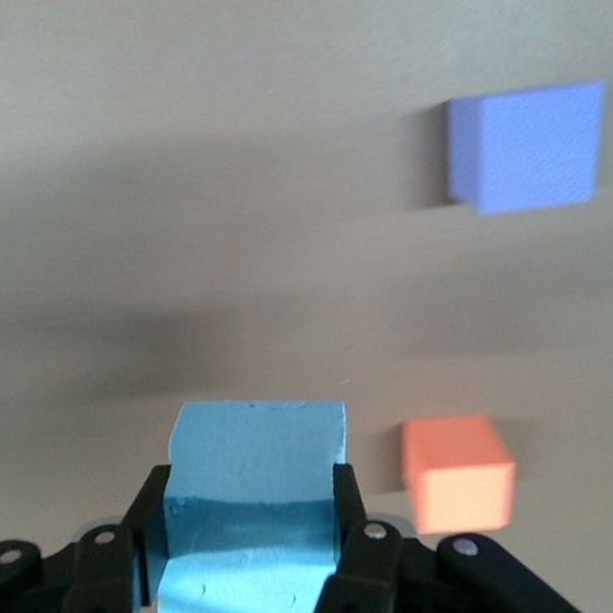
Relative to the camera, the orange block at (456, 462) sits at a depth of 14.0 inches.
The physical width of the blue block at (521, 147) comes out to 3.2 inches.
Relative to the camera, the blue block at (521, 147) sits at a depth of 10.2 inches.
